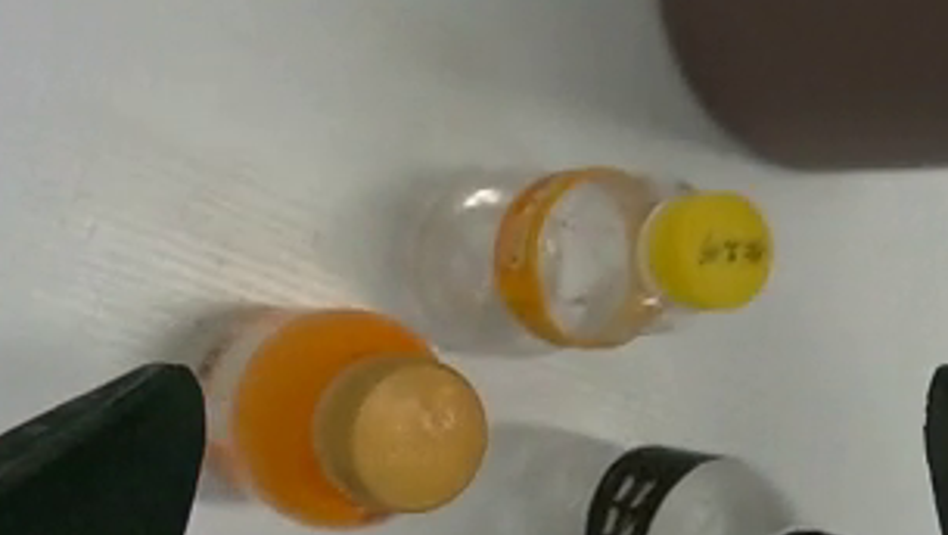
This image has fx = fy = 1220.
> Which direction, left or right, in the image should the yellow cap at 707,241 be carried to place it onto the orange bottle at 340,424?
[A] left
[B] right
[A]
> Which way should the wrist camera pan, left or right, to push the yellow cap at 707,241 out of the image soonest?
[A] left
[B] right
[A]
